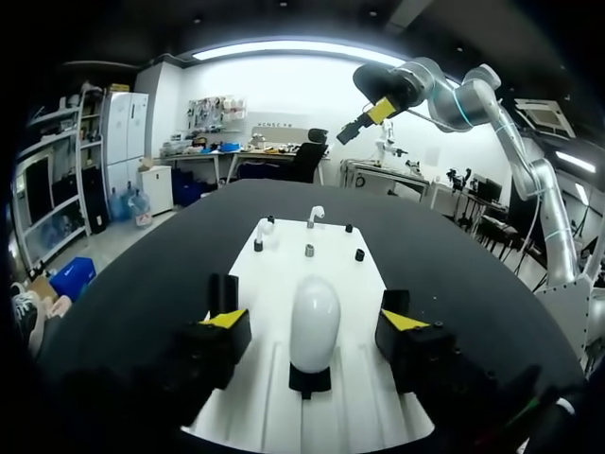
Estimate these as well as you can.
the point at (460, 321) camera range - 6 in
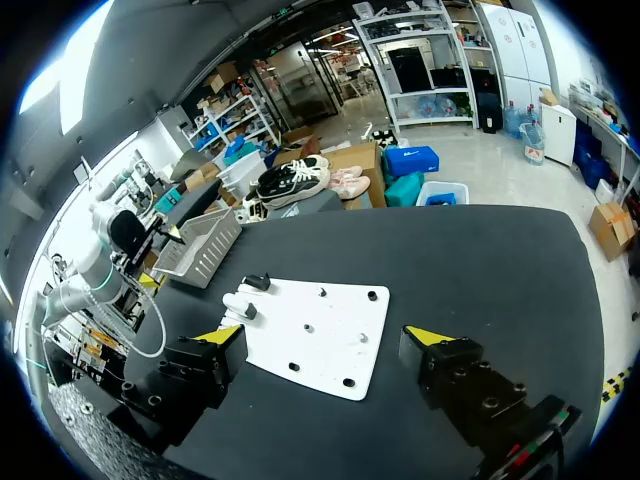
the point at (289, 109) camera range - 126 in
